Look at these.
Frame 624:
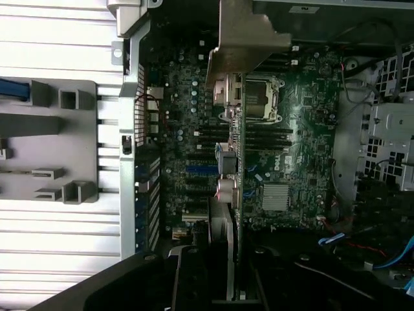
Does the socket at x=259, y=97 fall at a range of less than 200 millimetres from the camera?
no
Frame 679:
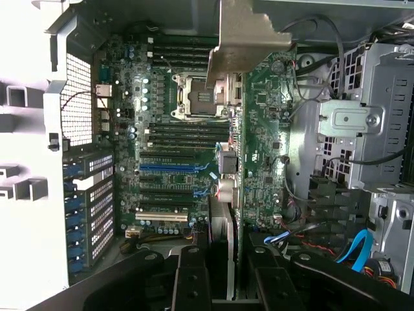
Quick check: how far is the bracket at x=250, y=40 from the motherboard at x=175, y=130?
332 millimetres
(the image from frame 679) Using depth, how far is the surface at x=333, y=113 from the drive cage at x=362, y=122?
42 millimetres
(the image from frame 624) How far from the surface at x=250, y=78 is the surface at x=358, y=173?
252 millimetres
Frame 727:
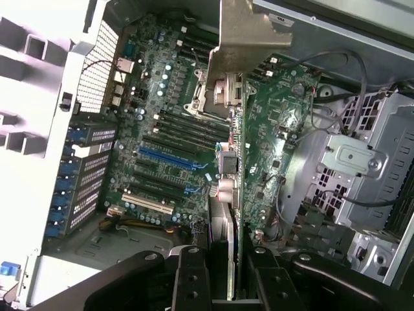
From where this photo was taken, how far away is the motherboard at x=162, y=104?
405 millimetres
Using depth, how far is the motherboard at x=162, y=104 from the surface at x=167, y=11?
133 millimetres
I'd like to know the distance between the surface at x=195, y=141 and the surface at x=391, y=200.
295 millimetres
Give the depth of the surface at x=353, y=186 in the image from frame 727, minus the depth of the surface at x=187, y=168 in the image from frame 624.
-69 millimetres
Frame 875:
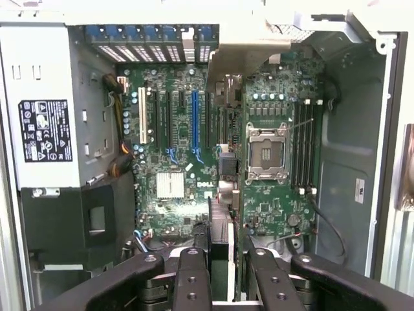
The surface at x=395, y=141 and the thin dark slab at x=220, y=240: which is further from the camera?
the surface at x=395, y=141
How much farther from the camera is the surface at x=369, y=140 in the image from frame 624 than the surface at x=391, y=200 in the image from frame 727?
74 millimetres
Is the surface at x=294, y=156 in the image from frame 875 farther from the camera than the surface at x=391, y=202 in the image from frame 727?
yes
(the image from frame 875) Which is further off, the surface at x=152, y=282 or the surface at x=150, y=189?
the surface at x=150, y=189
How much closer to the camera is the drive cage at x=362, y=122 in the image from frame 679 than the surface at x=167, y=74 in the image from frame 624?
65 millimetres
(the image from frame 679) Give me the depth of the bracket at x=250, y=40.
83 millimetres
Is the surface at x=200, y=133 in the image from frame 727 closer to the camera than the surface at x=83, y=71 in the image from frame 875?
no
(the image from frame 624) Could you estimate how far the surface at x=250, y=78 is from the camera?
401 millimetres
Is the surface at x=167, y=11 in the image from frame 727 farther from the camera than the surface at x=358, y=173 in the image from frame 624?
no
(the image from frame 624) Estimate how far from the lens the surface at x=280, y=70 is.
401 millimetres
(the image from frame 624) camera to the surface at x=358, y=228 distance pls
380 millimetres
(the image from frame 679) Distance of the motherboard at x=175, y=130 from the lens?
409 millimetres
